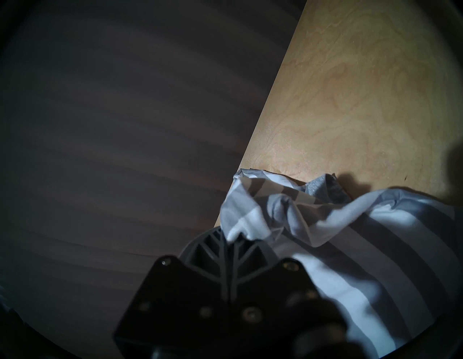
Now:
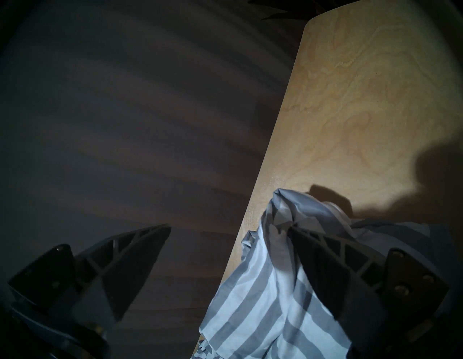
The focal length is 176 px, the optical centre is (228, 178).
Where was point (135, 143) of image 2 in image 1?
[156, 101]
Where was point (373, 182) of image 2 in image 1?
[338, 120]
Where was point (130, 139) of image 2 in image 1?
[152, 97]
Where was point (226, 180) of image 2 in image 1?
[241, 142]
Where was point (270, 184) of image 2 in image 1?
[264, 130]
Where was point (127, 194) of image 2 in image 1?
[149, 148]
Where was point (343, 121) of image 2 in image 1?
[325, 72]
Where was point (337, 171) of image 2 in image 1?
[314, 114]
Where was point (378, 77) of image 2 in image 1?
[358, 34]
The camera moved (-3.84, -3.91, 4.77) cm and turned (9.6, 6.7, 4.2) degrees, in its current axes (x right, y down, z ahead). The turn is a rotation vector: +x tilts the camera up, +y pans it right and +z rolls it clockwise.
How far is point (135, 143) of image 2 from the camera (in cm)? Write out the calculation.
Match in image 1: (156, 101)
Lens distortion: small
With the camera's turn undone = (156, 101) rotated by (-9.6, -6.7, -4.2) degrees = (131, 137)
Shift in y = 137 - 143 = -6 px, too small to triangulate
Estimated depth ~ 61.4 cm
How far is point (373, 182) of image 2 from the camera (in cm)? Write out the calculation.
Match in image 1: (338, 120)
Lens distortion: too large to triangulate
Estimated depth ~ 13.8 cm
